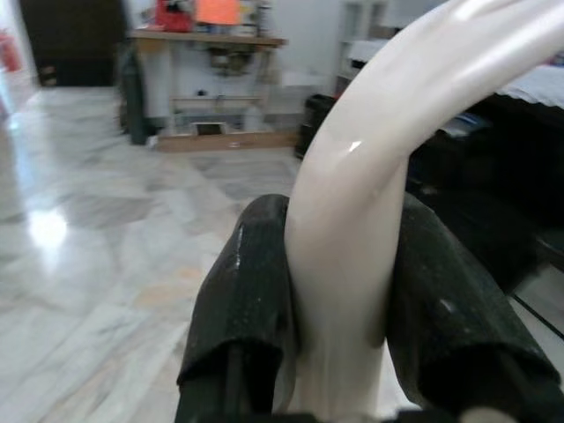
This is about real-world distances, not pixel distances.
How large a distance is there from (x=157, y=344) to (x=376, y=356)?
1041 mm

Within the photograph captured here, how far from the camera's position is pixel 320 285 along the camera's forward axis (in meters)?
0.06

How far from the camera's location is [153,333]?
1.02m

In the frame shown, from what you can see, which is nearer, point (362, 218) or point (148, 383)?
point (362, 218)

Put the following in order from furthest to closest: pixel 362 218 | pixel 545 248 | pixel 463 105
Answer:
1. pixel 545 248
2. pixel 463 105
3. pixel 362 218

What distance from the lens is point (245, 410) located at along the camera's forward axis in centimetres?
7.3

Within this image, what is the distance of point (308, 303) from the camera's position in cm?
6.7

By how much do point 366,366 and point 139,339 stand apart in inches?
42.03

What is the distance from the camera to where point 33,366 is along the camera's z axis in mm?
915

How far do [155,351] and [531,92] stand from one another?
1.47 meters

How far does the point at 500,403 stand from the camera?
0.07 metres

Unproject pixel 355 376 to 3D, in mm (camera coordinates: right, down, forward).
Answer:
(16, 36, 76)

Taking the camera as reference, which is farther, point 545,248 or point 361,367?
point 545,248

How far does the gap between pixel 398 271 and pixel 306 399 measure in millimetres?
37

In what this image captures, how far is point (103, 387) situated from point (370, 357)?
3.327ft

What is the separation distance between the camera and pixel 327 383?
0.245ft

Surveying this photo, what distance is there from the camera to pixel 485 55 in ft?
0.24

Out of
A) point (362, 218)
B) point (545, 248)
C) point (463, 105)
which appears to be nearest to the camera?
point (362, 218)

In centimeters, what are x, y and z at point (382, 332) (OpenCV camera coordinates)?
(2.1, 2.6, 7.4)

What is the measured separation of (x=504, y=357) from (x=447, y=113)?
5.4 centimetres

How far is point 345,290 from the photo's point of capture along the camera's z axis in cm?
6.4

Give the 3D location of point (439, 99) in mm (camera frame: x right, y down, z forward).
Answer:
(35, -24, 80)
